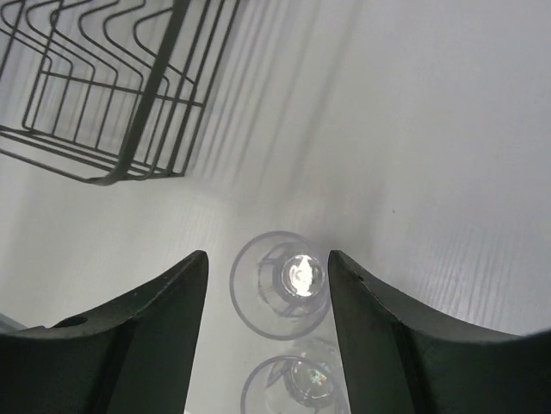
Q1. does the tool need to go right to center on the dish rack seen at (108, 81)
A1. no

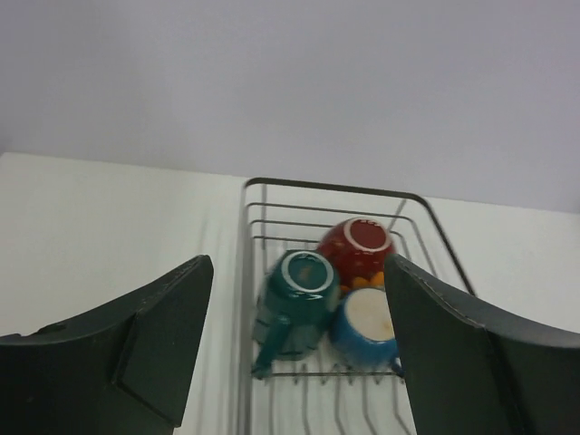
Q2. does the tool need to go right to center on the dish rack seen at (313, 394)
A2. yes

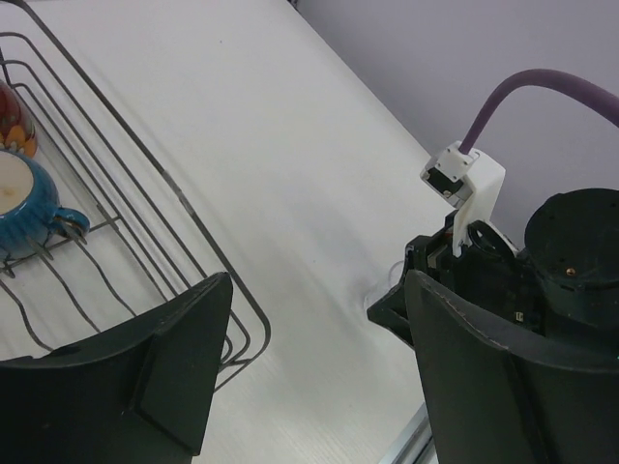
Q3. does the tool need to go right to center on the dark-blue cup
A3. no

